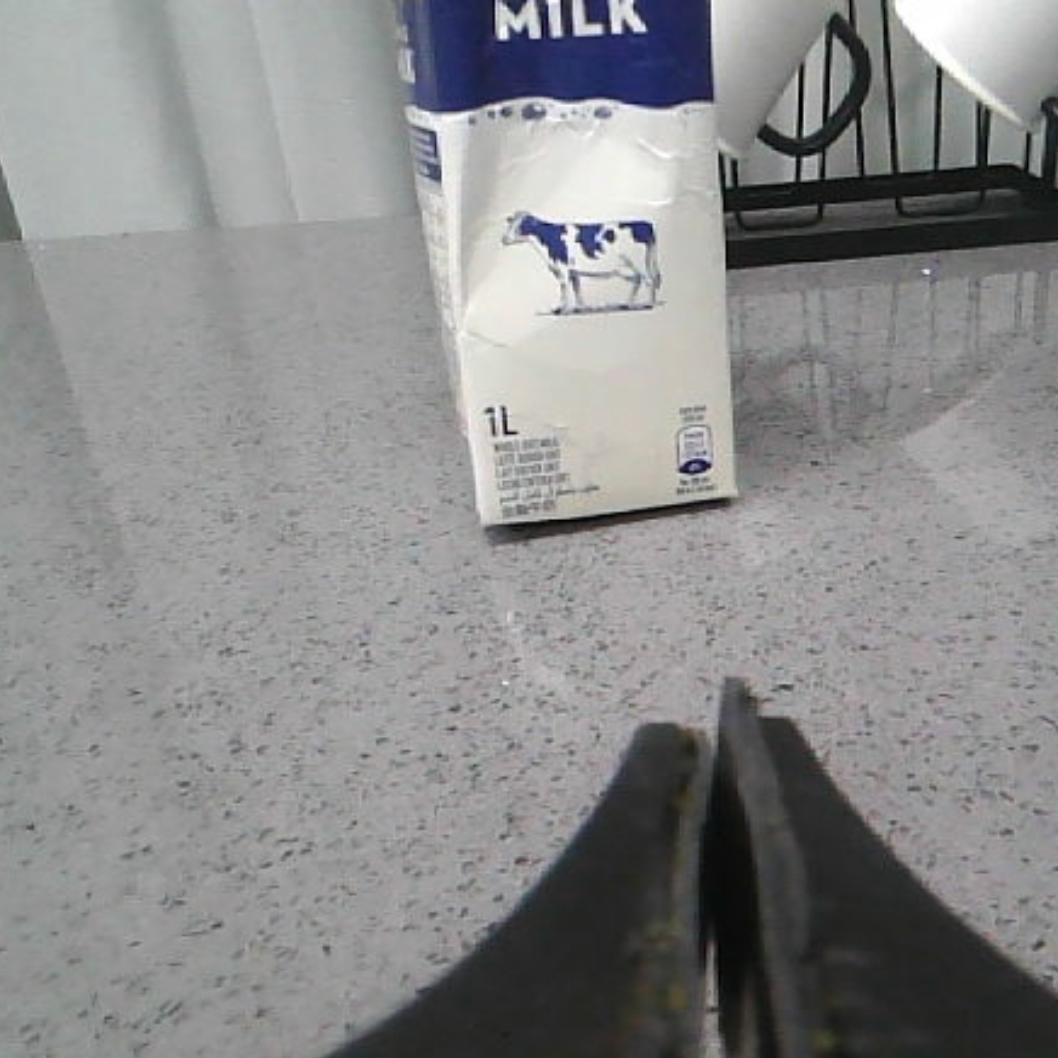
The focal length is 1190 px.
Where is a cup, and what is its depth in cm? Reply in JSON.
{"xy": [1015, 49], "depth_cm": 52.5}
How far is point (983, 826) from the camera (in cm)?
21.8
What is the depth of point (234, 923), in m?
0.209
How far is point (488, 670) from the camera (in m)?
0.276
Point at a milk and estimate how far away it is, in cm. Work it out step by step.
Location: (564, 127)
Endpoints: (434, 263), (722, 243)
Size in pixels = √((722 - 434)² + (263 - 243)²) = 289 px
Real size ≈ 7.4 cm
Distance = focal length · real size / size in pixels = 1190 · 7.4 / 289 = 30.5 cm
